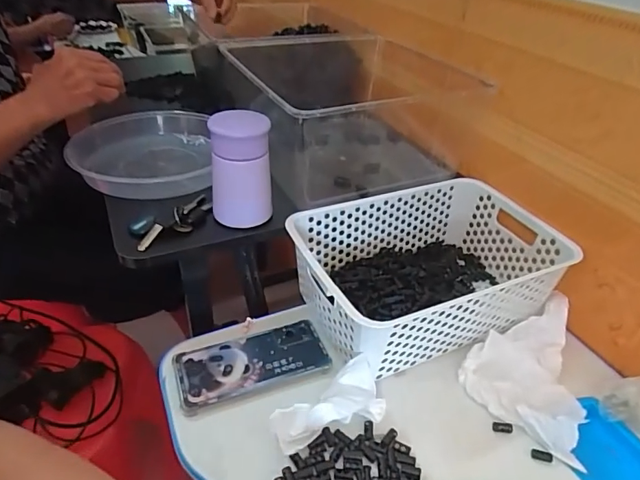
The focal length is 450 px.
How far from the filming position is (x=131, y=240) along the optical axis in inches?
21.19

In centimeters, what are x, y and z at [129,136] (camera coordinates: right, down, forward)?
(-32.1, -17.5, 76.1)

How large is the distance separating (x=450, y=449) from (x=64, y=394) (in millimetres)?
544

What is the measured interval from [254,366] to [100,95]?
474 mm

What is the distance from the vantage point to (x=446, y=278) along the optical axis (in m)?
0.636

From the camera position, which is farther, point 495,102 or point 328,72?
point 328,72

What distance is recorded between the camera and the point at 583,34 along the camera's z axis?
50.2cm

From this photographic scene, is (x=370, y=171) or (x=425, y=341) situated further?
(x=370, y=171)

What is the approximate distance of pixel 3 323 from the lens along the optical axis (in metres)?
0.737

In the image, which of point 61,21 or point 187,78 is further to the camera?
point 61,21

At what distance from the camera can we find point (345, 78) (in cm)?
90.0

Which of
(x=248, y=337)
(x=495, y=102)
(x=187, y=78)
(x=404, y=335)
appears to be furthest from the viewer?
(x=187, y=78)

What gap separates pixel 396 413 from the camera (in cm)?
47.0

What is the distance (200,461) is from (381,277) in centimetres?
29.7

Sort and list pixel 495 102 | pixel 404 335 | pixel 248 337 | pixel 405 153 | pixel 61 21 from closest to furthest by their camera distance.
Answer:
pixel 404 335, pixel 248 337, pixel 495 102, pixel 405 153, pixel 61 21

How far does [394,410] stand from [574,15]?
48.3 cm

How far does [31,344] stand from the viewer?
71.7cm

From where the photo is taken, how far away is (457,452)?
43.8 cm

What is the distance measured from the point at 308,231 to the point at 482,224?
0.892 feet

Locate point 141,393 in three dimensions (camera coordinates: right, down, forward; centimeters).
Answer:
(-28.1, 24.2, 71.2)

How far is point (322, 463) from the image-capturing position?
420 mm

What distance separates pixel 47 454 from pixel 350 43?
79.6 cm

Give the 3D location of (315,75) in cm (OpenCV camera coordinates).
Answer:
(-0.8, -32.8, 90.1)
